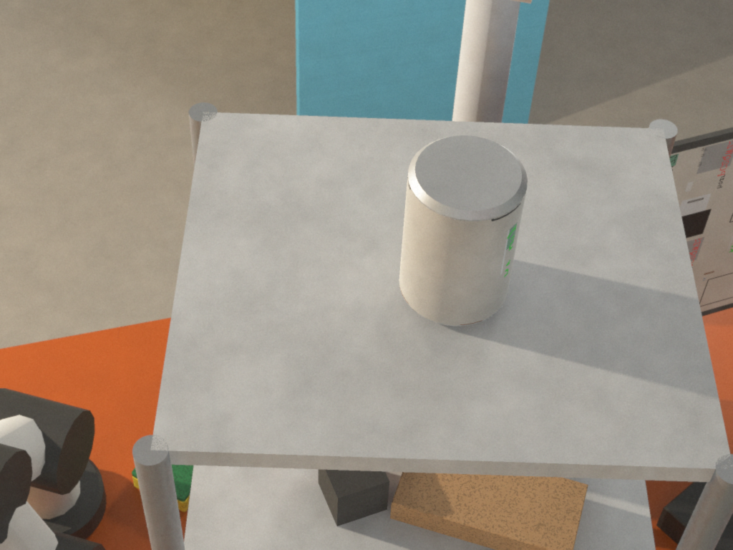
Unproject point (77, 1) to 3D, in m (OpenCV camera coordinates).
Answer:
(-0.805, -0.761, 3.444)

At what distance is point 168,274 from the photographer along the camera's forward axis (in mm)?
2803

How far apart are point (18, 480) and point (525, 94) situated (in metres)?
2.130

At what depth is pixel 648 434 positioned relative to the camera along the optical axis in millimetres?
771

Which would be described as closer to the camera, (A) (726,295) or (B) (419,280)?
(B) (419,280)

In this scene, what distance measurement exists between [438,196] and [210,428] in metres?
0.200

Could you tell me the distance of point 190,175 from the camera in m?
3.011

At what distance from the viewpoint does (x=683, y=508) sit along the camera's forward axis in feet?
4.516

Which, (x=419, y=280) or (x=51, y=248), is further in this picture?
(x=51, y=248)

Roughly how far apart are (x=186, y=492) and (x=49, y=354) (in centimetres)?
28.7

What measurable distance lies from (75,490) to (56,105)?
1.982 m

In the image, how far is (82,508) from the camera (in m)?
1.360

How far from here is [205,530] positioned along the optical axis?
0.935 metres

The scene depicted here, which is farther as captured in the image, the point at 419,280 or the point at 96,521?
the point at 96,521

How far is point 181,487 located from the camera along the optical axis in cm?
138.9

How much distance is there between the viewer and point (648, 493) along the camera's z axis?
143.7 centimetres

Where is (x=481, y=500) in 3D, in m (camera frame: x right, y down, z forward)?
(0.087, 0.170, 0.932)
